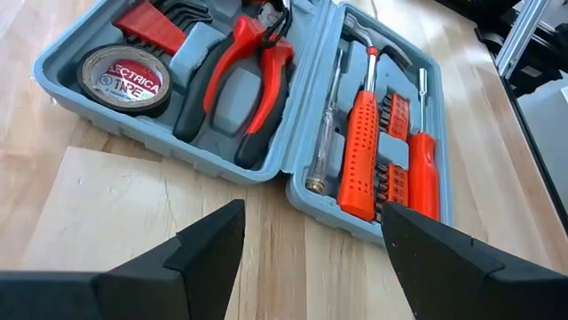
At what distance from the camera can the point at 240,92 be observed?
0.182 meters

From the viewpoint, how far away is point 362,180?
7.12 inches

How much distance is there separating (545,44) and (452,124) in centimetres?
38.8

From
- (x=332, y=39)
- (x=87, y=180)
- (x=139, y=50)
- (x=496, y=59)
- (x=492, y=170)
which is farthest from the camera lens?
(x=496, y=59)

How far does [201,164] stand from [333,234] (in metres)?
0.093

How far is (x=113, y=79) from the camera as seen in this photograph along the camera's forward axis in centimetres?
15.0

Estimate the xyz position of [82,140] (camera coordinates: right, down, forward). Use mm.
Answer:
(-103, -11, 144)

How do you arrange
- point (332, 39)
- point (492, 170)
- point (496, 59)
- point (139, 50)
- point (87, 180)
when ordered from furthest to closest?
point (496, 59) → point (492, 170) → point (332, 39) → point (139, 50) → point (87, 180)

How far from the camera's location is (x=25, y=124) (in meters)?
0.136

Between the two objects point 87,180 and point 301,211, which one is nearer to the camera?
point 87,180

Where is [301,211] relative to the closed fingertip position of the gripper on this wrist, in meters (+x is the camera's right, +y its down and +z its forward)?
(-0.001, 0.011, 0.071)

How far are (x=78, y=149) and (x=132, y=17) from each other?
8.5 cm

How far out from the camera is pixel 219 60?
0.578 feet

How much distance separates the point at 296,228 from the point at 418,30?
1.027 feet

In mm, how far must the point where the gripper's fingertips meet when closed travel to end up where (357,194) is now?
73

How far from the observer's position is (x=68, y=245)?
0.124m

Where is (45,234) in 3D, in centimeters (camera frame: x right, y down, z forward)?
(-10.4, 3.1, 12.2)

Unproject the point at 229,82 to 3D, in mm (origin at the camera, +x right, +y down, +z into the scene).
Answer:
(-36, -51, 180)

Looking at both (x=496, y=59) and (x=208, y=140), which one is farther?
(x=496, y=59)

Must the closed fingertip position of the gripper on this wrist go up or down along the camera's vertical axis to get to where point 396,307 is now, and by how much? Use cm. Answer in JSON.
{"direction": "down", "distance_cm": 7.3}

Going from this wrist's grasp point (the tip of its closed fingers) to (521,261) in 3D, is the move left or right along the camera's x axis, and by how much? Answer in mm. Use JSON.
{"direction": "right", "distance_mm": 42}

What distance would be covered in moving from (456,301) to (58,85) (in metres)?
0.180

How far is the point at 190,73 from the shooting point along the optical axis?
169 mm

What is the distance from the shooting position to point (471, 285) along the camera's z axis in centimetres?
6.1

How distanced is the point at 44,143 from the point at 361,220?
0.171m

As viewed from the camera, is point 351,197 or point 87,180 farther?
point 351,197

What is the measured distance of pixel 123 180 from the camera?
14.4 centimetres
